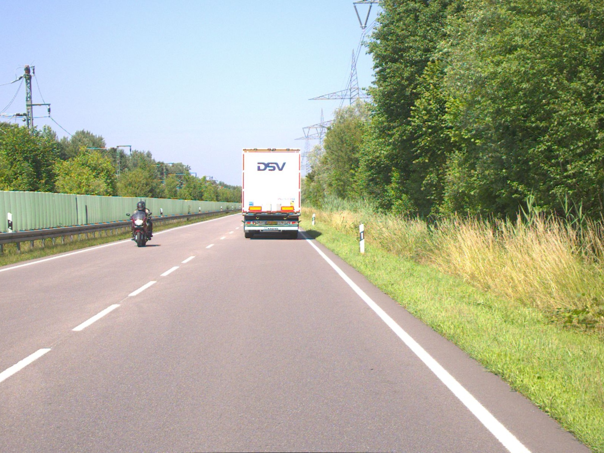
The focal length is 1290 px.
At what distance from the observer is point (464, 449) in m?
8.25

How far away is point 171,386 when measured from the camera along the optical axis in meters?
11.0

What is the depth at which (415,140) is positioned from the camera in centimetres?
4653

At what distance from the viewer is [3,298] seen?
20.8m

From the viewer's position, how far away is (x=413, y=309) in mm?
19023

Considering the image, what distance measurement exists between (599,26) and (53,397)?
70.3 feet

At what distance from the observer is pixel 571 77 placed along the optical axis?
86.3ft

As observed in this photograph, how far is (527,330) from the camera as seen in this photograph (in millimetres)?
15221

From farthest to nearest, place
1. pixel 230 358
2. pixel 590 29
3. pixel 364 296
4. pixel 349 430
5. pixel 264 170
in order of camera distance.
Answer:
pixel 264 170, pixel 590 29, pixel 364 296, pixel 230 358, pixel 349 430

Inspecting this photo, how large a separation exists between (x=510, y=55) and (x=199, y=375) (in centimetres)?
2217

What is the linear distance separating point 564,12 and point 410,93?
18.4 m

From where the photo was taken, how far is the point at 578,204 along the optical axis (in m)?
28.8

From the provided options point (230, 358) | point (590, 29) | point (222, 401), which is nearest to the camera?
point (222, 401)

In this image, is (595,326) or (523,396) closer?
(523,396)

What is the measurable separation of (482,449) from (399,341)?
6433mm

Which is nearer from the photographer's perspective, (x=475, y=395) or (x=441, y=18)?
(x=475, y=395)

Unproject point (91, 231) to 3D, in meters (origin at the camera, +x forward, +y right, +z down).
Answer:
(51.06, -8.35, 0.22)

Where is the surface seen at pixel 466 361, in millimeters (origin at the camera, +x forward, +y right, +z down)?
(12815, 1621, 1324)

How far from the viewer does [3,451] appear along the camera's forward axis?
26.1ft

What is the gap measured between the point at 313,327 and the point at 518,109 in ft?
44.6

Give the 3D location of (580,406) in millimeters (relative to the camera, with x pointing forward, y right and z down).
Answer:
(9436, 2025, 1300)

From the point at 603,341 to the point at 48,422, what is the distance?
8.02 metres

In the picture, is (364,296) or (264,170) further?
(264,170)
